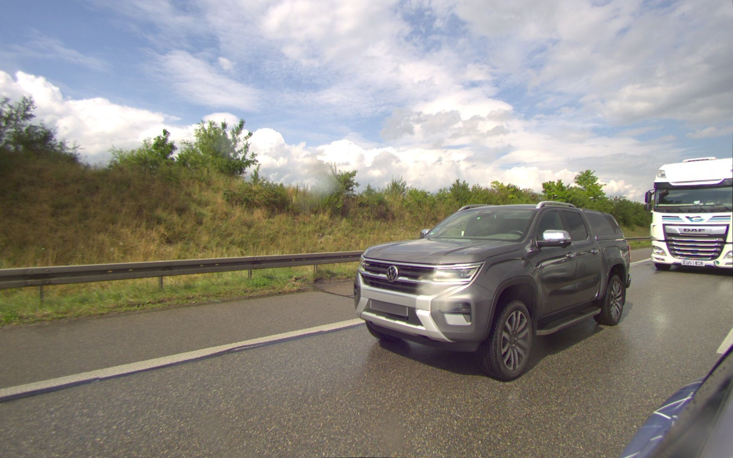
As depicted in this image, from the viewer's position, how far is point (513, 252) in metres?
3.84

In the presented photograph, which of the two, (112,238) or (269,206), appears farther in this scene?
(269,206)

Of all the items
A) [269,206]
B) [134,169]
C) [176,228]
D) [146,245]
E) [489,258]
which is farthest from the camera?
[269,206]

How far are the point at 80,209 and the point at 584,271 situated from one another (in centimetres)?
1337

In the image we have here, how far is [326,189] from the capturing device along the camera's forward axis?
21001 mm

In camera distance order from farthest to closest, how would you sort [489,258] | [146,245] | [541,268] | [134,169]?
[134,169] > [146,245] > [541,268] > [489,258]

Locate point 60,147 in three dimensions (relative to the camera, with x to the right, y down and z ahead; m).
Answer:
(-10.65, -2.64, 13.38)

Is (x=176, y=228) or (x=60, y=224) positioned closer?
(x=60, y=224)

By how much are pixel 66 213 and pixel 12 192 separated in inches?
52.3

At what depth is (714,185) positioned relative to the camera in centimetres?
1256

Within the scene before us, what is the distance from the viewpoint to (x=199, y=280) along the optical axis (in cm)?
897

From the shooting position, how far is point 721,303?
7.45m

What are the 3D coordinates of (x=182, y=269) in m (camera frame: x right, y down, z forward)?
(-3.70, 0.88, 7.83)

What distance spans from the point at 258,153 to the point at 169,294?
14463 mm

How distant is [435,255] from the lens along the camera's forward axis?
368 cm

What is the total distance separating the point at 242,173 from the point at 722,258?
2029 cm

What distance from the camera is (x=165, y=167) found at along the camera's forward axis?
52.3 feet

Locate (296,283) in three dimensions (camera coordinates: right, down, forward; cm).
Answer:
(-162, 142, 952)

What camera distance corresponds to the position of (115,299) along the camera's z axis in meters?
6.89

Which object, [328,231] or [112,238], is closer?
[112,238]

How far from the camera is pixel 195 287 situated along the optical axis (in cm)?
810

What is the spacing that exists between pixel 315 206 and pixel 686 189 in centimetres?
1554

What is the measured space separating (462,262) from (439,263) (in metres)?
0.20
